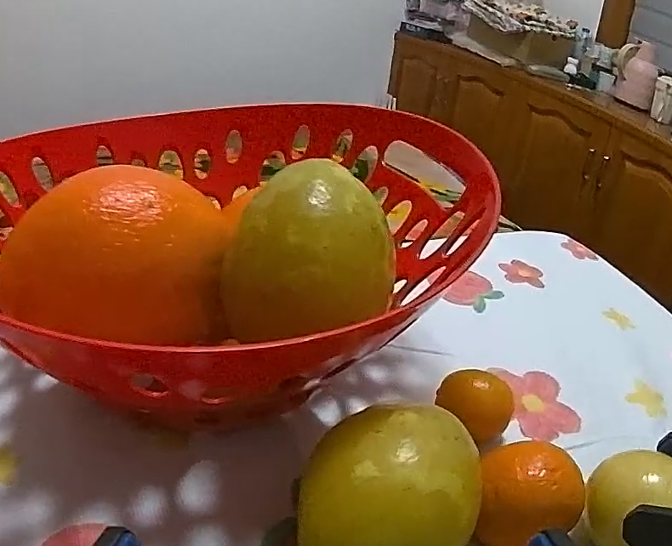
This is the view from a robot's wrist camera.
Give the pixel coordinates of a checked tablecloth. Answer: no checked tablecloth in this image
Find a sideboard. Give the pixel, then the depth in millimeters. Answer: [597, 157], 1384 mm
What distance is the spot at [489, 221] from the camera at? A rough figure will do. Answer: 186 mm
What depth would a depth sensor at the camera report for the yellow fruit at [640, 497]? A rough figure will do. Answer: 151 mm
